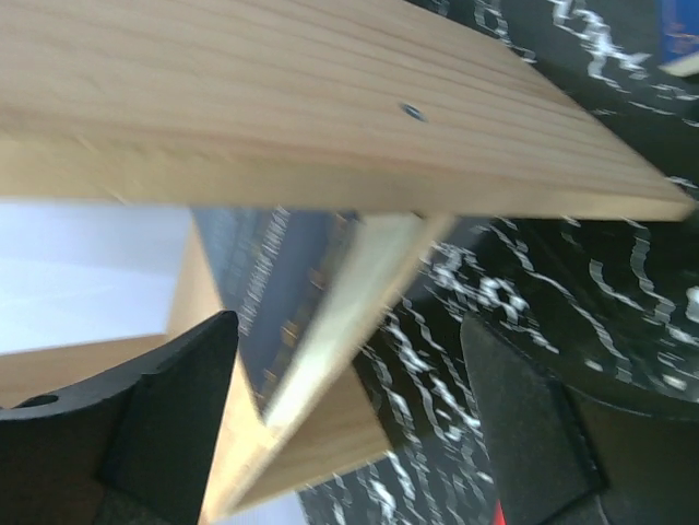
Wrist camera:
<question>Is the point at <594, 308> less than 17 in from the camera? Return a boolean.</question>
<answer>true</answer>
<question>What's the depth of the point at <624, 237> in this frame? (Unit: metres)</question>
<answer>0.285 m</answer>
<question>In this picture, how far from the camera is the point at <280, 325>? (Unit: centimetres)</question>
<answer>19.0 cm</answer>
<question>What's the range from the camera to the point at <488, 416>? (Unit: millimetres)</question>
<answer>123 mm</answer>
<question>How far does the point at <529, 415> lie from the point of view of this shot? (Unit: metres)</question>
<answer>0.095 m</answer>
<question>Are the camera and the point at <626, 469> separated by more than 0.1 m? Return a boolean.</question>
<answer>false</answer>
